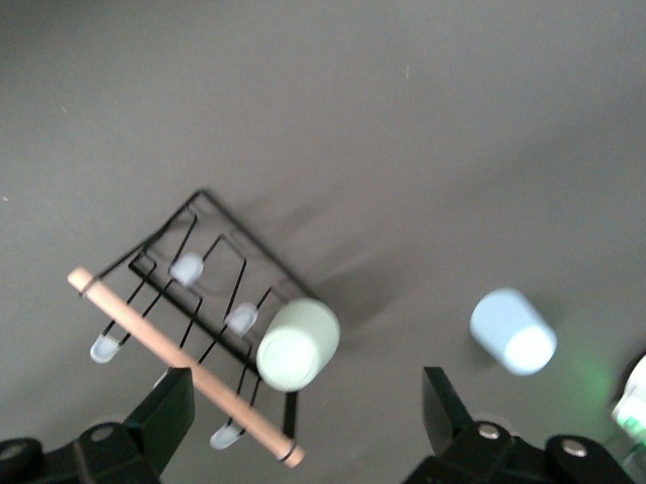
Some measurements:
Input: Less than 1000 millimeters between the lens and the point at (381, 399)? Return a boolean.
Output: true
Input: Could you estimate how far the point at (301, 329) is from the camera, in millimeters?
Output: About 347 millimeters.
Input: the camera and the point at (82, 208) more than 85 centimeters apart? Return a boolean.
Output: false
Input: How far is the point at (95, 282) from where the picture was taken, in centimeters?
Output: Roughly 29.2 centimeters.
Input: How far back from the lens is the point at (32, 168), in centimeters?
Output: 43.0 centimeters from the camera.
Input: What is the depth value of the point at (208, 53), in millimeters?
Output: That's 407 millimeters.
